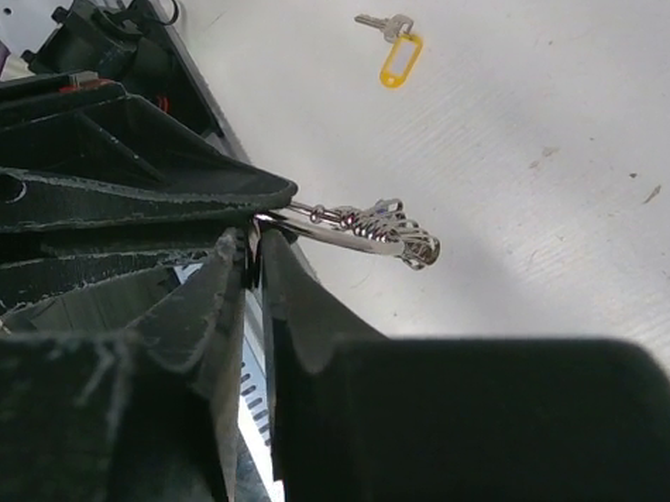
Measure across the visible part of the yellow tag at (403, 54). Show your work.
Real size ≈ 4.8 cm
Edges: (388, 86), (414, 34)
Size in the image = √((414 − 388)² + (86 − 34)²) = 58 px
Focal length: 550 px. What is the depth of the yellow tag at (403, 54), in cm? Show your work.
Depth = focal length × real size / size in the image = 550 × 4.8 / 58 = 45.5 cm
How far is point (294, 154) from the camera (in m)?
0.497
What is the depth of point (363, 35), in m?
0.482
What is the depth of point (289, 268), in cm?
11.0
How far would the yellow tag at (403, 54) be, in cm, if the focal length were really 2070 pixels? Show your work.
Depth = focal length × real size / size in the image = 2070 × 4.8 / 58 = 171.3 cm
